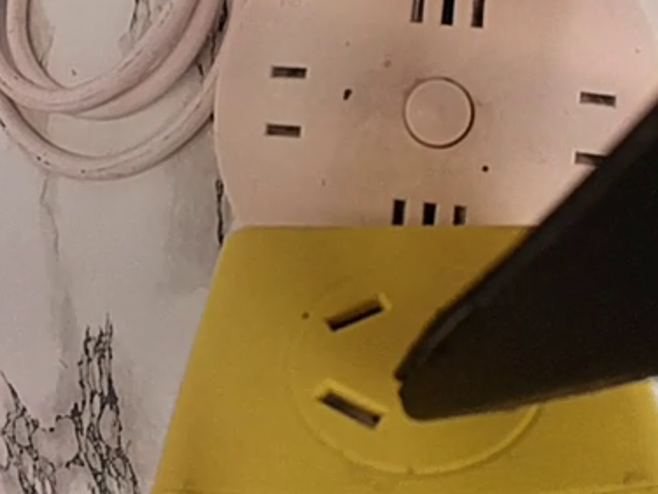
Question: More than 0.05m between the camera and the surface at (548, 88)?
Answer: yes

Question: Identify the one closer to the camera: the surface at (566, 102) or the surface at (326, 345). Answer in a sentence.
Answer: Of the surface at (566, 102) and the surface at (326, 345), nearest the camera position is the surface at (326, 345).

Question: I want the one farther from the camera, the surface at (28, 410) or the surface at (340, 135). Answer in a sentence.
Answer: Between the surface at (28, 410) and the surface at (340, 135), the one lying at greater depth is the surface at (28, 410).

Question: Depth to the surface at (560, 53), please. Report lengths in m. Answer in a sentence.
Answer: The surface at (560, 53) appears at a camera distance of 0.110m.

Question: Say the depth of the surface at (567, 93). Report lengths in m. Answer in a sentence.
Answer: The scene depth at the surface at (567, 93) is 0.111m.

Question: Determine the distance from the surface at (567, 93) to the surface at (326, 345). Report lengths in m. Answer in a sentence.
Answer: As the crow flies, the surface at (567, 93) to the surface at (326, 345) is 0.077m.

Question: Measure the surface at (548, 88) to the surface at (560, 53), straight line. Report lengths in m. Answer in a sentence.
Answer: From the surface at (548, 88) to the surface at (560, 53) it is 0.008m.

